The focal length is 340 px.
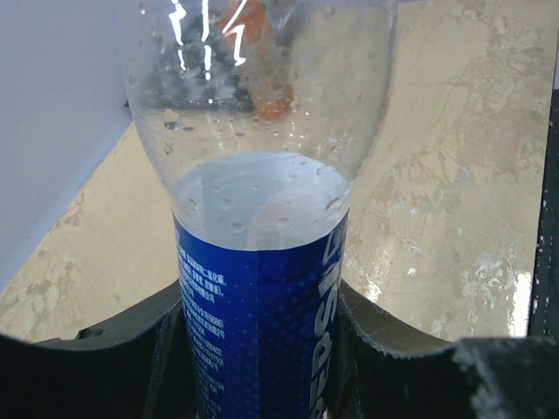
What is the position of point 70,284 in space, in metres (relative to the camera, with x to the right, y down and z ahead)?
(-0.325, 0.109, 0.510)

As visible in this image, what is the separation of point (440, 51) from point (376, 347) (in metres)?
0.592

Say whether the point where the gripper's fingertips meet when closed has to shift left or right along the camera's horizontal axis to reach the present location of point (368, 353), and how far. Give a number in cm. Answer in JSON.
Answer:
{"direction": "right", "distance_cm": 2.4}

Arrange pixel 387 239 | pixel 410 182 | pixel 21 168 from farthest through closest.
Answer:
pixel 21 168
pixel 410 182
pixel 387 239

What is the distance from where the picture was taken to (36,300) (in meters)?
0.513

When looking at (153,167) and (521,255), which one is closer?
(521,255)

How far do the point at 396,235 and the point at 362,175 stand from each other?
99mm

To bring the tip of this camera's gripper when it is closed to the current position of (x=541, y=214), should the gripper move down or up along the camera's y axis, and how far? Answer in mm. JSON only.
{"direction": "up", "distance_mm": 22}

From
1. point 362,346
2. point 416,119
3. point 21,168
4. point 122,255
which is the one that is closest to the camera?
point 362,346

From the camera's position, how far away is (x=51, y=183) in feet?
2.029

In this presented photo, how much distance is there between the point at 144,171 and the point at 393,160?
16.50 inches

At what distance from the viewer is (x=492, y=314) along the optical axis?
0.320 m

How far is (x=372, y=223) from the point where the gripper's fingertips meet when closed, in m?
0.285

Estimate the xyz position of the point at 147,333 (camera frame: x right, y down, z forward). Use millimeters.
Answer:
(-30, 26, 73)

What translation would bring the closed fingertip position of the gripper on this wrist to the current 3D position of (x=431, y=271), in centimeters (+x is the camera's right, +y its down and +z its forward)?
(16.3, 3.9, 21.0)

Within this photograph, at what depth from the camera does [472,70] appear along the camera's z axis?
490 mm

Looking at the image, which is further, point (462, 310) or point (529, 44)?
point (529, 44)

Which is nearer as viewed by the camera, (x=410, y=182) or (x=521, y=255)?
(x=521, y=255)

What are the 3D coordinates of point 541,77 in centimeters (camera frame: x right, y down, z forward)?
(34.0, -17.9, 44.6)

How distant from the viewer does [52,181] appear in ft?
2.032

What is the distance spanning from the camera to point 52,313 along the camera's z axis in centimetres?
49.0

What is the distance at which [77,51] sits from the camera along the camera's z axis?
618mm

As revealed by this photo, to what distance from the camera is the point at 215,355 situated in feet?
0.261

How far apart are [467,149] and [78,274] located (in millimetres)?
579

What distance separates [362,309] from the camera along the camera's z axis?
9.2cm

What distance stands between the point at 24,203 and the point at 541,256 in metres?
0.754

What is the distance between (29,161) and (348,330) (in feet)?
2.261
